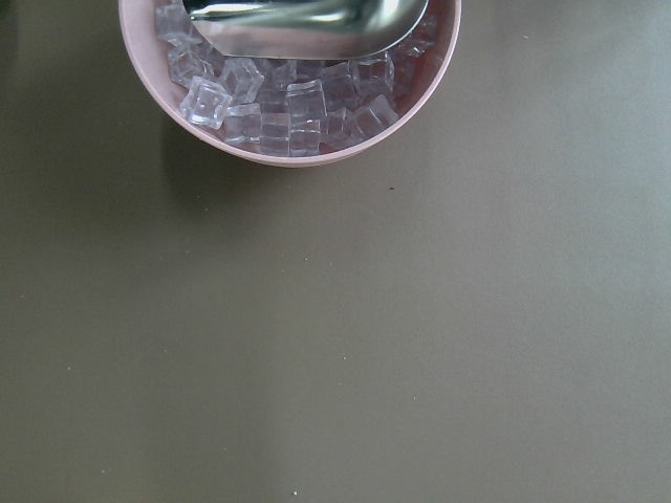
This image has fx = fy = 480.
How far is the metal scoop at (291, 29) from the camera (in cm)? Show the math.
Actual span ≈ 12.9 cm
Endpoints: (198, 29), (411, 29)
Apparent span = 411 - 198 = 213 px
Distance = focal length * actual span / apparent span = 480 * 12.9 / 213 = 29.1 cm
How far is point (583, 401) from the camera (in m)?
0.36
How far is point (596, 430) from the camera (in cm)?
35.7
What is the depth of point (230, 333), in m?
0.35
